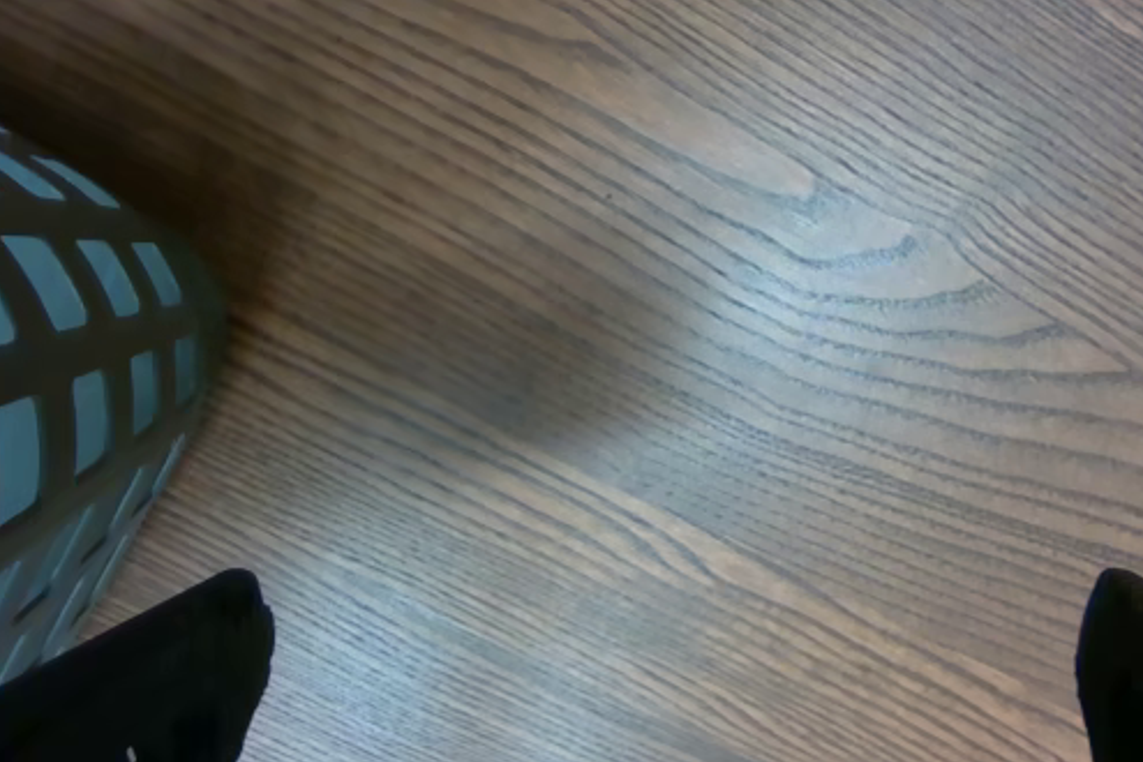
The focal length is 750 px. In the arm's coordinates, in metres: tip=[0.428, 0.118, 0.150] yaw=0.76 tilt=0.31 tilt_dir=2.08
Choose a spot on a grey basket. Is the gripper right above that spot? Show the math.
Grey basket: at (56, 299)
Spot straight below the gripper: (596, 378)
Offset right in the picture: about -0.102 m
Offset up in the picture: about 0.035 m
Picture right, in the arm's axes = (cos(yaw), sin(yaw)) = (cos(0.76), sin(0.76)) = (0.725, 0.689)
Picture up, in the arm's axes = (-sin(yaw), cos(yaw)) = (-0.689, 0.725)
Move = offset right * picture right + offset up * picture up = -0.102 * (0.725, 0.689) + 0.035 * (-0.689, 0.725) = (-0.098, -0.045) m
Target = tip + move = (0.428, 0.118) + (-0.098, -0.045) = (0.330, 0.073) m
Distance to move = sqrt((-0.098)^2 + (-0.045)^2) = 0.108 m
Lined up (within 0.02 m)? 0.108 >= 0.02, so no
